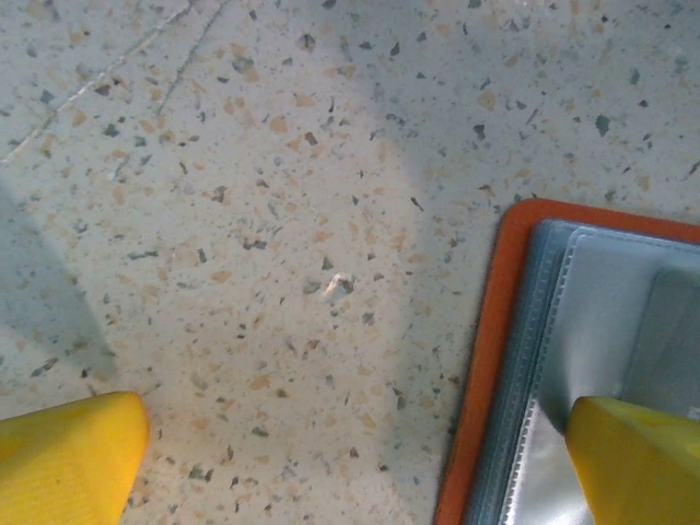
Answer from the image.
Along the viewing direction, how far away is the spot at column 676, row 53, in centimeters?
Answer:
~9.3 cm
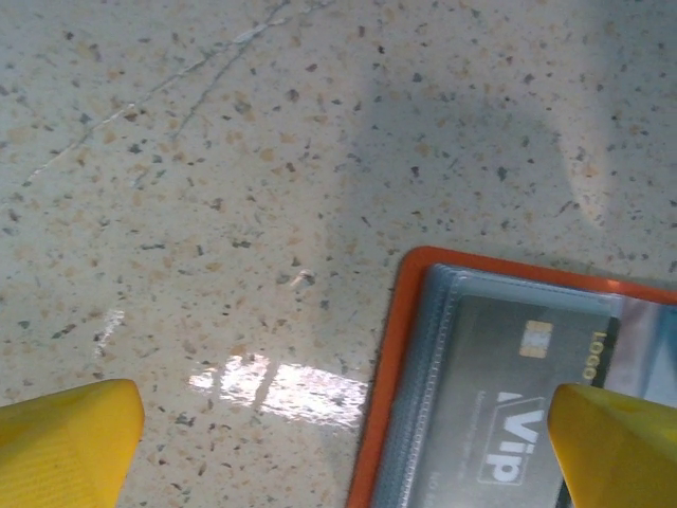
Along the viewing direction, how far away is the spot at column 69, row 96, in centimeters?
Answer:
~10.6 cm
